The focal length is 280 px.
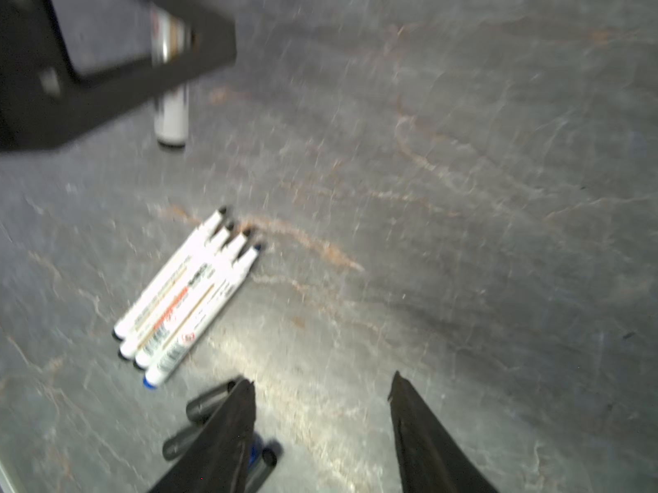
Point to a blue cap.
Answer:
(254, 462)

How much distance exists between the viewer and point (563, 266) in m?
0.161

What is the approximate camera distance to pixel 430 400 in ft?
0.548

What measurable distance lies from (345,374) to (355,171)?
12.7cm

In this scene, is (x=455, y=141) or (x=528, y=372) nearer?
(x=528, y=372)

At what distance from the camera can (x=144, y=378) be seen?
197 millimetres

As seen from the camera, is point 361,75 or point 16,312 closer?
point 361,75

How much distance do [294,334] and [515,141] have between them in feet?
0.603

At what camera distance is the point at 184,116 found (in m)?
0.122

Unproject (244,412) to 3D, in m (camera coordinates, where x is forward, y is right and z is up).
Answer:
(0.082, -0.025, -0.046)

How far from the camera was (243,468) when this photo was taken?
0.083 meters

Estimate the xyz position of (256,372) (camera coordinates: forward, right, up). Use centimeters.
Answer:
(19.3, -5.0, -8.1)

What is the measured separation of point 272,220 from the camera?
0.673 ft

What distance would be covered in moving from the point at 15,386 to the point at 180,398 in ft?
0.566

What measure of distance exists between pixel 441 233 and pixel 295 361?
0.124 meters

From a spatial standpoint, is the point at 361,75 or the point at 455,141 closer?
the point at 455,141

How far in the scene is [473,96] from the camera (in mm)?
184

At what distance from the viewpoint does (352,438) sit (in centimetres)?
17.4
